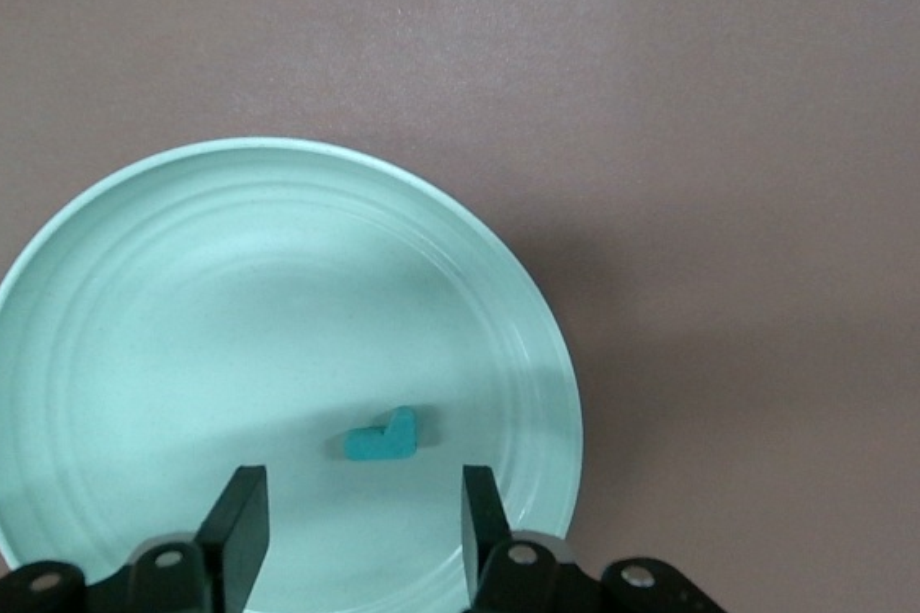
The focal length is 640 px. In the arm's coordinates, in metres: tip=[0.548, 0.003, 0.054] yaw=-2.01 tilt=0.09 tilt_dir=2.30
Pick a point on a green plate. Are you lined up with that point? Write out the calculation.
Green plate: at (118, 350)
Going straight down, the gripper lands at: (378, 407)
Error right in the image ≈ -0.092 m
Error up in the image ≈ 0.021 m
Image right, in the arm's axes = (cos(yaw), sin(yaw)) = (cos(-2.01), sin(-2.01)) = (-0.425, -0.905)
Image up, in the arm's axes = (-sin(yaw), cos(yaw)) = (0.905, -0.425)
Move = error right × image right + error up × image up = -0.092 × (-0.425, -0.905) + 0.021 × (0.905, -0.425) = (0.058, 0.074) m
Goal = tip + move = (0.548, 0.003) + (0.058, 0.074) = (0.606, 0.077) m
Distance to move = √(0.058² + 0.074²) = 0.094 m
Lined up (within 0.02 m)? 0.094 ≥ 0.02, so no
